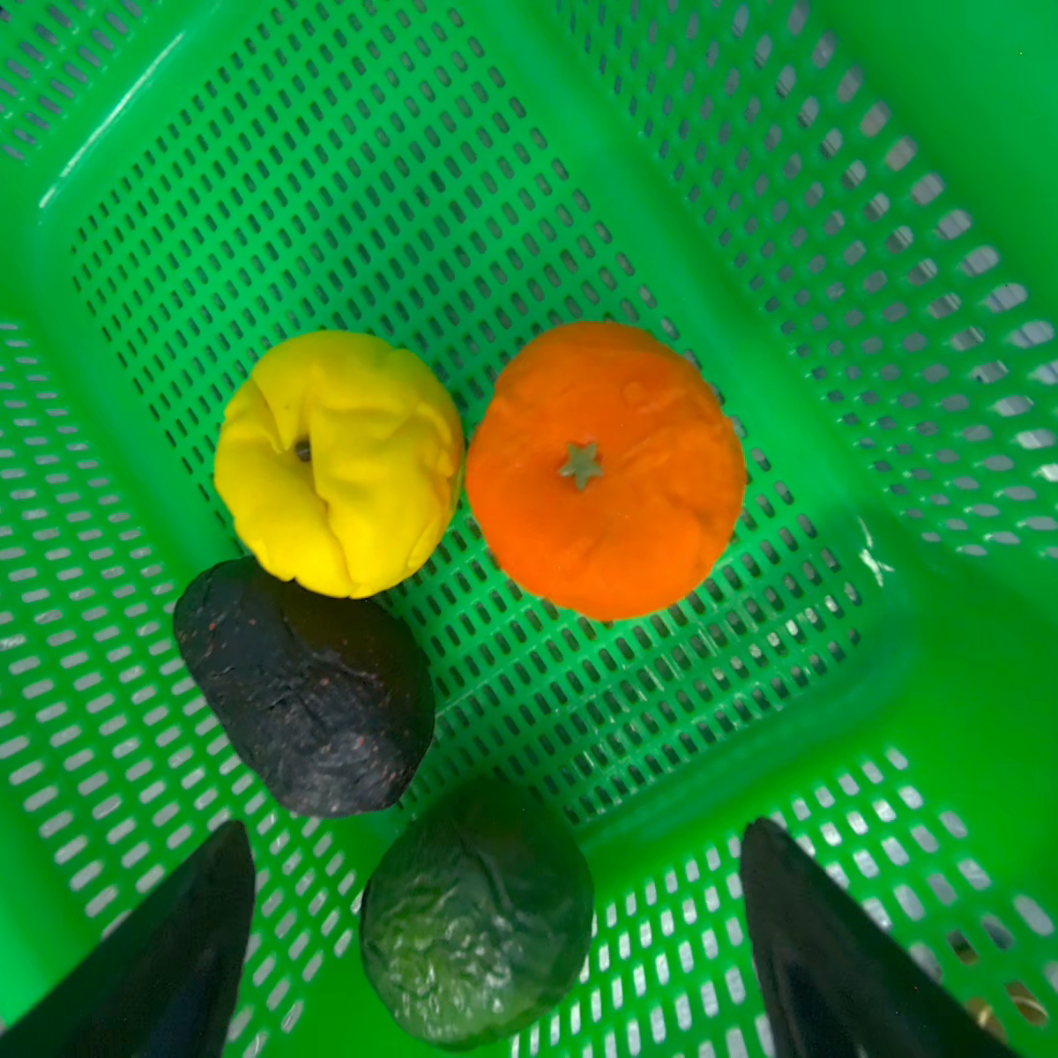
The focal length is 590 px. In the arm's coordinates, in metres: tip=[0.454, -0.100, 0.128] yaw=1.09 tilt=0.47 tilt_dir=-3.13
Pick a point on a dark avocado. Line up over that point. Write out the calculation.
Dark avocado: pixel (307, 686)
Going straight down, the gripper lands at: (566, 653)
Error right in the picture ≈ -0.063 m
Error up in the picture ≈ 0.003 m
Picture right, in the arm's axes = (cos(yaw), sin(yaw)) = (cos(1.09), sin(1.09)) = (0.462, 0.887)
Picture up, in the arm's axes = (-sin(yaw), cos(yaw)) = (-0.887, 0.462)
Move = error right × picture right + error up × picture up = -0.063 × (0.462, 0.887) + 0.003 × (-0.887, 0.462) = (-0.032, -0.054) m
New position = tip + move = (0.454, -0.100) + (-0.032, -0.054) = (0.422, -0.154) m
Distance to move = √((-0.032)² + (-0.054)²) = 0.063 m
Lined up to begin with (within 0.02 m)? 0.063 ≥ 0.02, so no
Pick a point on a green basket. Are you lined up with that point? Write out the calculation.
Green basket: pixel (1043, 733)
Going straight down, the gripper lands at: (566, 653)
Error right in the picture ≈ 0.113 m
Error up in the picture ≈ 0.000 m
Picture right, in the arm's axes = (cos(yaw), sin(yaw)) = (cos(1.09), sin(1.09)) = (0.462, 0.887)
Picture up, in the arm's axes = (-sin(yaw), cos(yaw)) = (-0.887, 0.462)
Move = error right × picture right + error up × picture up = 0.113 × (0.462, 0.887) + 0.000 × (-0.887, 0.462) = (0.052, 0.100) m
New position = tip + move = (0.454, -0.100) + (0.052, 0.100) = (0.506, 0.000) m
Distance to move = √(0.052² + 0.100²) = 0.113 m
Lined up (within 0.02 m)? 0.113 ≥ 0.02, so no
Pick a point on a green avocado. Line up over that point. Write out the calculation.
Green avocado: pixel (474, 924)
Going straight down, the gripper lands at: (566, 653)
Error right in the picture ≈ -0.017 m
Error up in the picture ≈ -0.052 m
Picture right, in the arm's axes = (cos(yaw), sin(yaw)) = (cos(1.09), sin(1.09)) = (0.462, 0.887)
Picture up, in the arm's axes = (-sin(yaw), cos(yaw)) = (-0.887, 0.462)
Move = error right × picture right + error up × picture up = -0.017 × (0.462, 0.887) + (-0.052) × (-0.887, 0.462) = (0.038, -0.039) m
New position = tip + move = (0.454, -0.100) + (0.038, -0.039) = (0.492, -0.139) m
Distance to move = √(0.038² + (-0.039)²) = 0.054 m
Lined up to begin with (within 0.02 m)? 0.054 ≥ 0.02, so no
